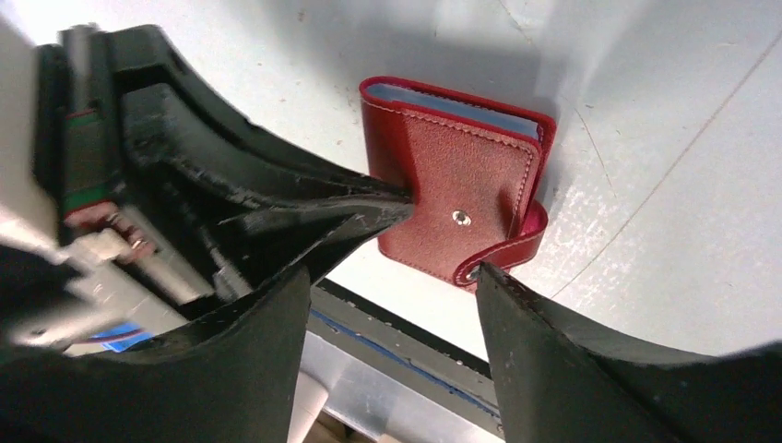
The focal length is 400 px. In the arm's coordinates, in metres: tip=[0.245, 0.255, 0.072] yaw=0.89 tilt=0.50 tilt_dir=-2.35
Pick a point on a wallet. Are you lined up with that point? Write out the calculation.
Wallet: at (457, 145)
Where the gripper would land: (440, 197)
Gap right in the picture ≈ 0.004 m
Gap up in the picture ≈ 0.030 m
Picture right, in the arm's axes = (cos(yaw), sin(yaw)) = (cos(0.89), sin(0.89)) = (0.629, 0.777)
Picture up, in the arm's axes = (-sin(yaw), cos(yaw)) = (-0.777, 0.629)
Move = gap right × picture right + gap up × picture up = 0.004 × (0.629, 0.777) + 0.030 × (-0.777, 0.629) = (-0.021, 0.022) m
Goal = tip + move = (0.245, 0.255) + (-0.021, 0.022) = (0.224, 0.277) m
Length of the move = √((-0.021)² + 0.022²) = 0.030 m
Lined up (within 0.02 m)? 0.030 ≥ 0.02, so no
